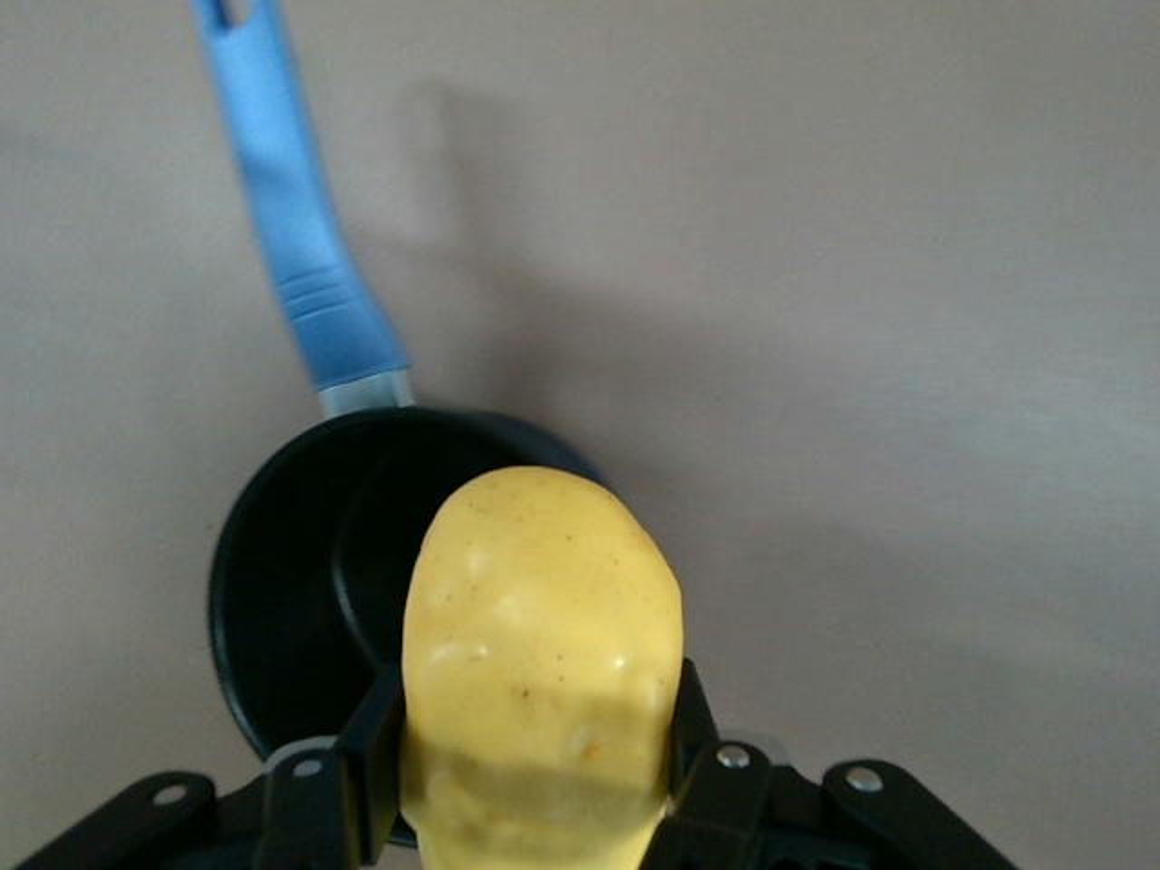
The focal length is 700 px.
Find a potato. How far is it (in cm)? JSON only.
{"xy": [539, 671], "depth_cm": 11.8}
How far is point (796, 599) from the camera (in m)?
0.314
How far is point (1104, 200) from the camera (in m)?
0.279
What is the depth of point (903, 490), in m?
0.302
